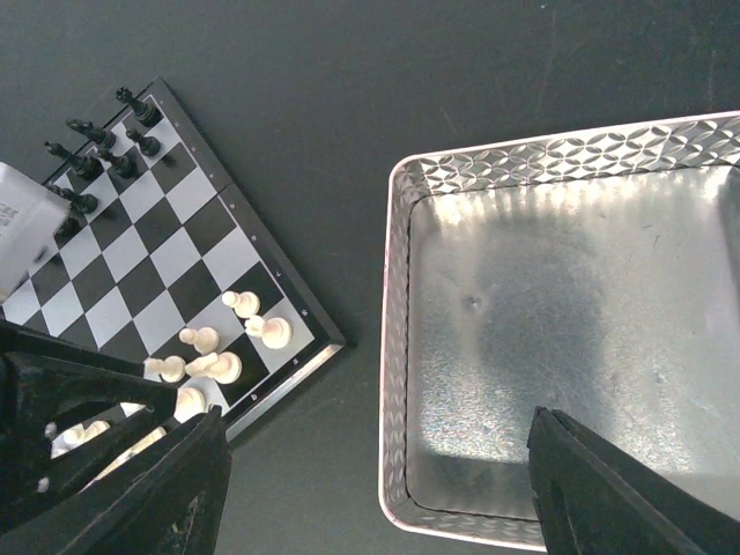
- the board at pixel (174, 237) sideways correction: Left by 137 millimetres
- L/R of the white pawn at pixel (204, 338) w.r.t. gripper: Left
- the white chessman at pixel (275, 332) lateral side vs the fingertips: Left
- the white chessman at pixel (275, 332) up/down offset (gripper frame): Down by 68 millimetres
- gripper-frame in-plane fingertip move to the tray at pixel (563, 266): Right by 97 millimetres, then down by 24 millimetres
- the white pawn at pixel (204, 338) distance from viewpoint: 267 millimetres
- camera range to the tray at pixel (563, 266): 233 millimetres
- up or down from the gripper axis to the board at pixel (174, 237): Down
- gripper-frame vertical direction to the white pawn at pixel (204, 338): Down
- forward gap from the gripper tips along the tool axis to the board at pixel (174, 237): 215 millimetres
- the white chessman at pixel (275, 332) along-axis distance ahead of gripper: 145 millimetres
